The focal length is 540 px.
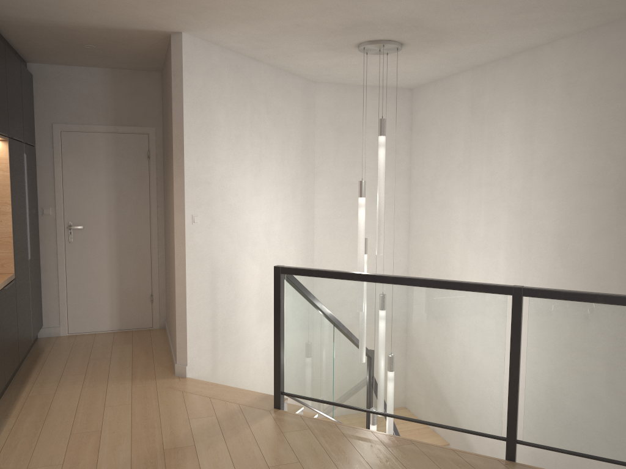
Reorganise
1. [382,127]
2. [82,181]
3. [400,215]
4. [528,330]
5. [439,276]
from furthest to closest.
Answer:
[400,215] → [439,276] → [82,181] → [382,127] → [528,330]

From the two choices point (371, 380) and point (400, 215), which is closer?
point (371, 380)

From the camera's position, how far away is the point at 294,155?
577 cm

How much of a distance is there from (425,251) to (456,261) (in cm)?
63

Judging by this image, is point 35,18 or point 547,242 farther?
point 547,242

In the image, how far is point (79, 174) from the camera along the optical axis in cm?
544

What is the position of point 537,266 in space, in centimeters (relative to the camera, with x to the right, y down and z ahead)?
(188, 27, 454)

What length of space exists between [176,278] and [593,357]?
9.74ft

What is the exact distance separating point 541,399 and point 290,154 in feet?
11.6

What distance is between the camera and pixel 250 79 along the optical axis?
195 inches

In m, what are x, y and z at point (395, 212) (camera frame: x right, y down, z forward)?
(1.01, -0.26, 6.58)

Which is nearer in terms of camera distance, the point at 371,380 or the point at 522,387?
the point at 371,380

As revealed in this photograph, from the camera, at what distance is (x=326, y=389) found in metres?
3.60

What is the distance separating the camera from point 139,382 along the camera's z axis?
4.24 metres

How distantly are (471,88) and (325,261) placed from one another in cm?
246

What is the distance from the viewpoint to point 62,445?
3223mm

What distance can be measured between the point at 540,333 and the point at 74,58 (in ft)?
14.9

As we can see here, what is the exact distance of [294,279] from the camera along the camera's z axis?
364 cm

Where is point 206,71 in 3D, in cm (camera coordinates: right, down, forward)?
(-86, -133, 439)

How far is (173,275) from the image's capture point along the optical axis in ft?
14.7

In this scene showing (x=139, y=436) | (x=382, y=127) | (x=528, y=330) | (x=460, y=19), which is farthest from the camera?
(x=382, y=127)

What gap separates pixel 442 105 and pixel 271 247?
7.91 feet

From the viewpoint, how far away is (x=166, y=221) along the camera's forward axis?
533cm
